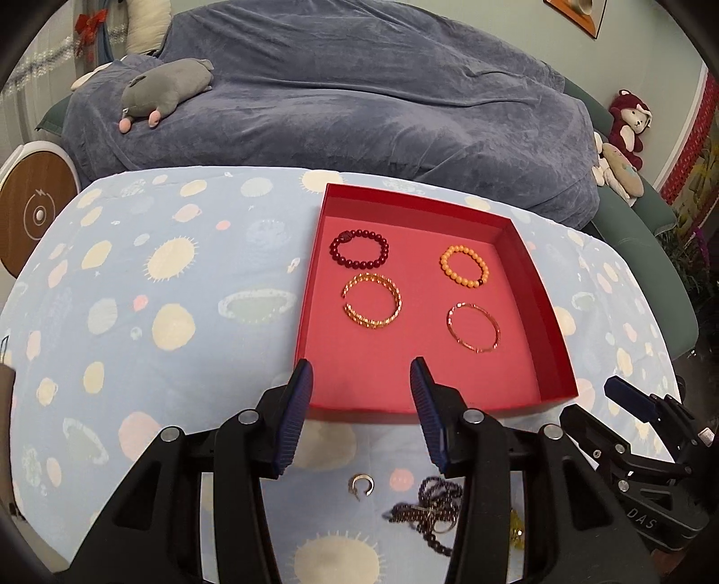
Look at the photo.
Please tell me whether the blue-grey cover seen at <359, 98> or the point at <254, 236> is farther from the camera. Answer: The blue-grey cover seen at <359, 98>.
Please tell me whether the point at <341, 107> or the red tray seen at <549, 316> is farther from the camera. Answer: The point at <341, 107>.
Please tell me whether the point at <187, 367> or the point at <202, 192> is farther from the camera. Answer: The point at <202, 192>.
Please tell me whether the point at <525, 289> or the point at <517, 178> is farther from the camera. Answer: The point at <517, 178>.
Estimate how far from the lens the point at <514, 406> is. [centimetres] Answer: 16.7 cm.
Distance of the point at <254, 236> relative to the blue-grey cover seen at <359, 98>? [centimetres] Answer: 81.6 cm.
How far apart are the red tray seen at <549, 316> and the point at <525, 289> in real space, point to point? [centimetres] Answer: 5.2 cm.
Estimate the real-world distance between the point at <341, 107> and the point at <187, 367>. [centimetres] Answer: 84.5 cm.
